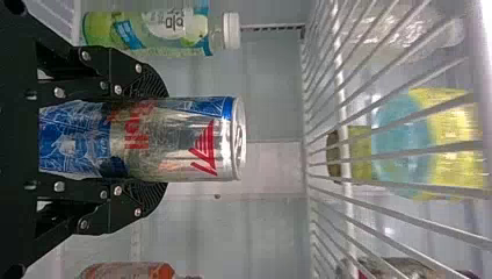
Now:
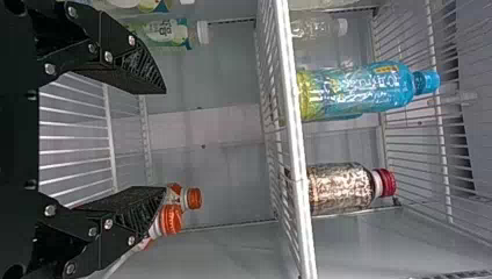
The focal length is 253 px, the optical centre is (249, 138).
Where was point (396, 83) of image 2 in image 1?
out of view
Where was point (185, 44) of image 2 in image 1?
[202, 46]
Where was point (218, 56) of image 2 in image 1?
[249, 73]
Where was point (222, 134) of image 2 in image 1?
[245, 180]
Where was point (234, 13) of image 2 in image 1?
[277, 15]
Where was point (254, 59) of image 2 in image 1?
[298, 80]
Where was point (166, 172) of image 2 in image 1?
[161, 228]
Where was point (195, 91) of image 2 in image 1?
hidden
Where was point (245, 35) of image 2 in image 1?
[287, 47]
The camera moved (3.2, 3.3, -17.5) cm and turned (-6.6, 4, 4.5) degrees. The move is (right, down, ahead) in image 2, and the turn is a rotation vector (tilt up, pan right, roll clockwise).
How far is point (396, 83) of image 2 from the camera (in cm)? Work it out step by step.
Match in image 1: out of view, so can't triangulate
Depth by eye: about 30.6 cm
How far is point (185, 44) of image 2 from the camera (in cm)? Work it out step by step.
Match in image 1: (202, 46)
Lens distortion: small
Without the rotation = (202, 46) rotated by (6.6, -4, -4.5) degrees = (172, 15)
Parallax in y = 15 - 44 = -29 px
Pixels from centre = 15 - 138 = -123 px
Depth = (focal length * move down - pixels from centre * move ahead) / parallax = (253 * 3.3 - (-123) * (-17.5)) / (-29) = (834.9 - 2152.5) / (-29) = -1317.6 / (-29) = 45.4 cm
